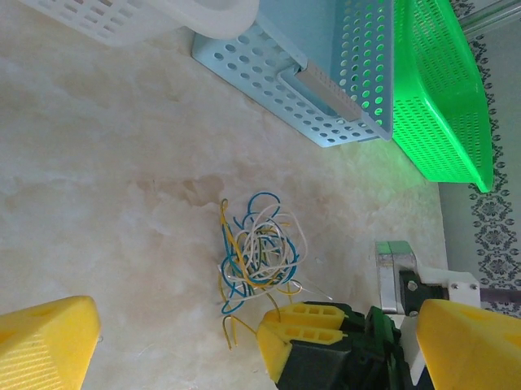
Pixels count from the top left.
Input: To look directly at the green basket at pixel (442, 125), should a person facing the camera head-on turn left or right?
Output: Left
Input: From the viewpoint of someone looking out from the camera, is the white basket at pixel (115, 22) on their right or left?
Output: Left
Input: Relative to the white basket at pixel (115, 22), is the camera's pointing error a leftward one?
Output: No
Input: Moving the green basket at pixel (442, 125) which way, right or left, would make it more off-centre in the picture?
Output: Right
